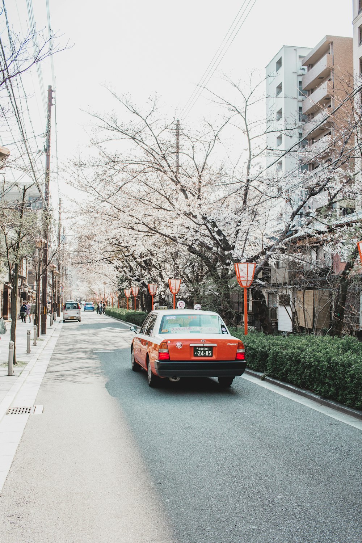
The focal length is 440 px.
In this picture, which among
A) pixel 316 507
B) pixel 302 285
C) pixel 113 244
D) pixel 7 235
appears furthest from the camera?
pixel 113 244

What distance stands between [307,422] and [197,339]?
2.62 m

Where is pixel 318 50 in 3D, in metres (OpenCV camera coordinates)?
(12.19, -19.58, 39.03)

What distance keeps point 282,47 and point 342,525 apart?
48.4 metres

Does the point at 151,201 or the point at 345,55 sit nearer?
the point at 151,201

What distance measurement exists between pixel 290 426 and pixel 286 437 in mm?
530

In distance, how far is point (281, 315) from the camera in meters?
27.3

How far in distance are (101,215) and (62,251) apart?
17.5 m

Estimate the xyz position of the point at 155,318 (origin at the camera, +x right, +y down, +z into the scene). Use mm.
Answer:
(-563, 1034, 9703)

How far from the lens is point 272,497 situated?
3861mm

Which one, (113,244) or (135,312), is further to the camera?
(135,312)

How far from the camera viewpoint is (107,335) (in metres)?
25.8

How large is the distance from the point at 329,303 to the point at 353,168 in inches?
299

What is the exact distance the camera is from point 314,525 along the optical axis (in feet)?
11.0

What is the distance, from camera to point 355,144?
14.3m

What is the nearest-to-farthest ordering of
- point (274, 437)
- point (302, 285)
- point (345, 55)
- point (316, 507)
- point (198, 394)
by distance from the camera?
1. point (316, 507)
2. point (274, 437)
3. point (198, 394)
4. point (302, 285)
5. point (345, 55)

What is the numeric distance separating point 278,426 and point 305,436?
19.7 inches

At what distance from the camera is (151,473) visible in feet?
14.5

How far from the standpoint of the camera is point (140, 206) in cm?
1970

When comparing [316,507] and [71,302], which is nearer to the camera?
[316,507]

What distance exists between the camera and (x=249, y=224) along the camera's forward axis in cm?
1661

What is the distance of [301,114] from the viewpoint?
35875 millimetres

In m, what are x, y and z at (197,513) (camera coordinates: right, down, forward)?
(0.13, 1.94, 3.54)
